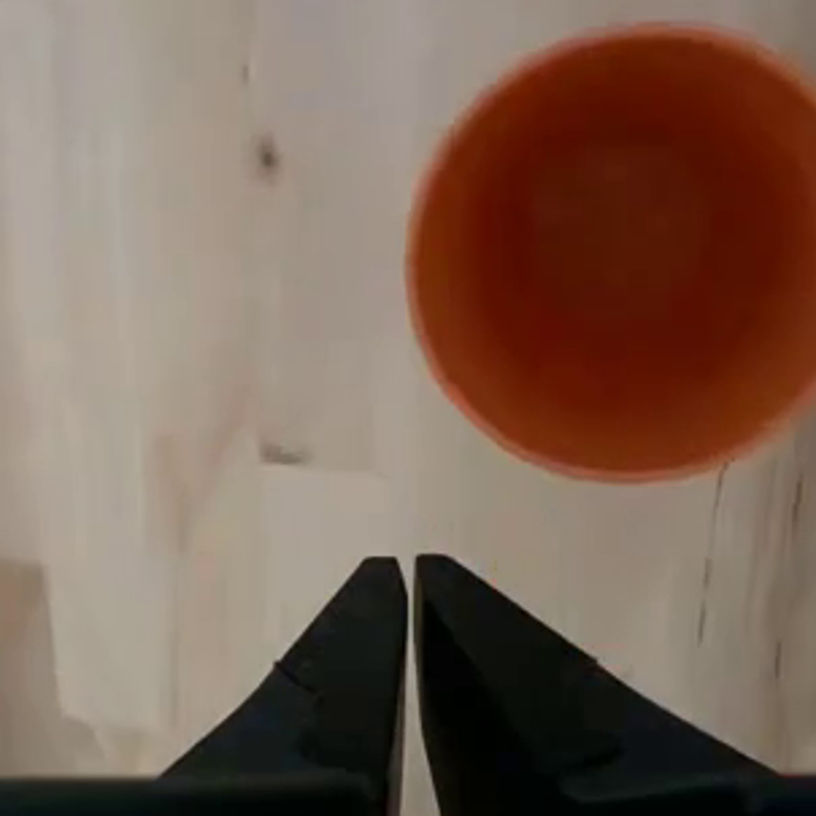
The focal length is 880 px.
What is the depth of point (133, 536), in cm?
31.7
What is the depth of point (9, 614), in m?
0.343
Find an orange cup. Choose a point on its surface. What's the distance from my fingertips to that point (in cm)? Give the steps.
Where the fingertips would meet: at (413, 600), depth ≈ 11.0 cm
Orange cup: at (644, 220), depth ≈ 24.1 cm
Ahead = object depth - fingertip depth = 24.1 - 11.0 = 13.1 cm
Right of the fingertips ≈ 7.6 cm
Down from the fingertips ≈ -8.2 cm
Straight-line distance = sqrt(ahead^2 + right^2 + down^2) = sqrt(13.1^2 + 7.6^2 + (-8.2)^2) = 17.2 cm
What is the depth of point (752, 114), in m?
0.166
